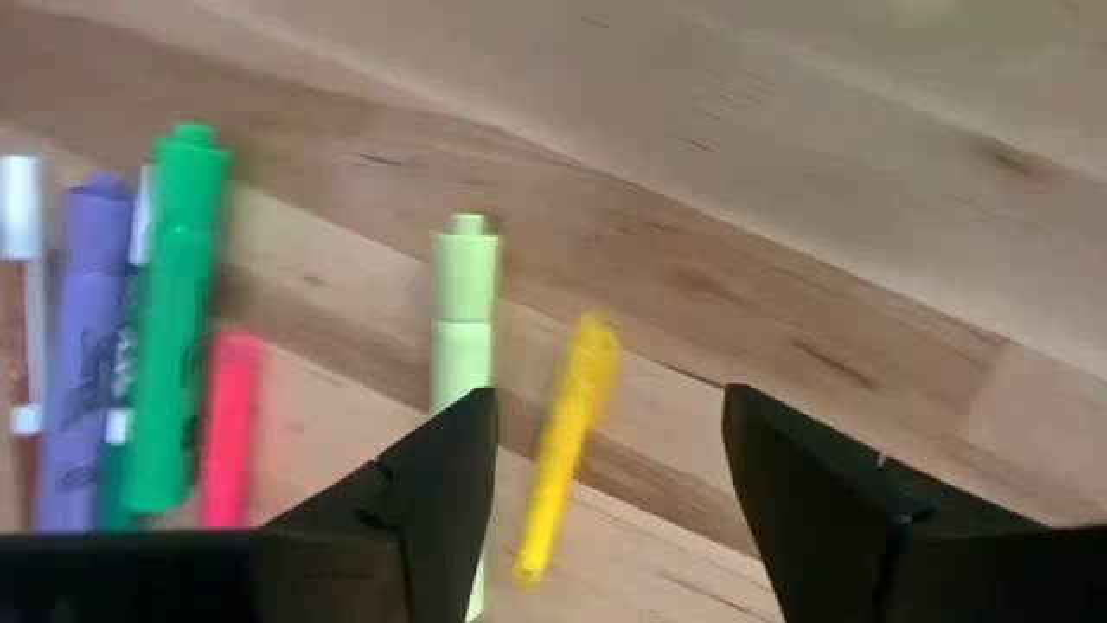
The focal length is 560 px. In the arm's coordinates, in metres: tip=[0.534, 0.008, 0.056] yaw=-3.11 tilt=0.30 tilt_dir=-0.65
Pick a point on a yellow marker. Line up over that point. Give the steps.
Yellow marker: at (594, 346)
Where the gripper would land: (646, 346)
Error right in the image ≈ -0.014 m
Error up in the image ≈ 0.000 m
Image right, in the arm's axes = (cos(yaw), sin(yaw)) = (cos(-3.11), sin(-3.11)) = (-1.000, -0.032)
Image up, in the arm's axes = (-sin(yaw), cos(yaw)) = (0.032, -1.000)
Move = error right * image right + error up * image up = -0.014 * (-1.000, -0.032) + 0.000 * (0.032, -1.000) = (0.014, 0.000) m
Target = tip + move = (0.534, 0.008) + (0.014, 0.000) = (0.548, 0.008) m
Distance to move = sqrt(0.014^2 + 0.000^2) = 0.014 m
Lined up before moving (within 0.02 m)? 0.014 < 0.02, so yes
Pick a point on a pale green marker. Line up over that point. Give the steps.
Pale green marker: at (467, 248)
Where the gripper would land: (646, 346)
Error right in the image ≈ -0.046 m
Error up in the image ≈ 0.027 m
Image right, in the arm's axes = (cos(yaw), sin(yaw)) = (cos(-3.11), sin(-3.11)) = (-1.000, -0.032)
Image up, in the arm's axes = (-sin(yaw), cos(yaw)) = (0.032, -1.000)
Move = error right * image right + error up * image up = -0.046 * (-1.000, -0.032) + 0.027 * (0.032, -1.000) = (0.047, -0.026) m
Target = tip + move = (0.534, 0.008) + (0.047, -0.026) = (0.581, -0.018) m
Distance to move = sqrt(0.047^2 + (-0.026)^2) = 0.054 m
Lined up before moving (within 0.02 m)? 0.054 >= 0.02, so no
